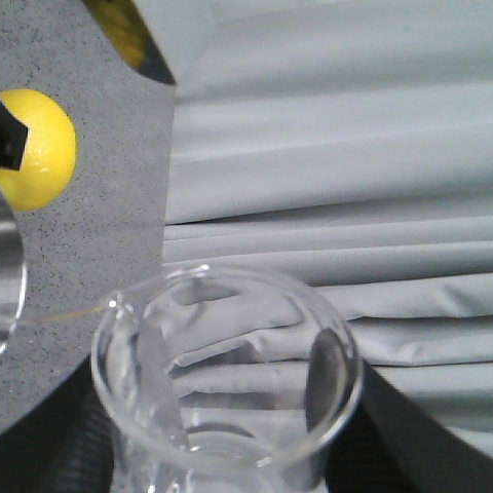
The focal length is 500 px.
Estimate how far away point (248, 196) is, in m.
0.661
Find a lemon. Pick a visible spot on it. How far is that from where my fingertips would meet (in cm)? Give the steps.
Where the fingertips would meet: at (229, 372), depth: about 11.7 cm
Lemon: at (32, 187), depth: about 28.9 cm
Forward = object depth - fingertip depth = 28.9 - 11.7 = 17.2 cm
Right of the fingertips: about -11.2 cm
Down from the fingertips: about -5.9 cm
Total distance = sqrt(forward^2 + right^2 + down^2) = sqrt(17.2^2 + (-11.2)^2 + (-5.9)^2) = 21.4 cm
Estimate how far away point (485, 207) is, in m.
0.610
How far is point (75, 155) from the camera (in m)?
0.319
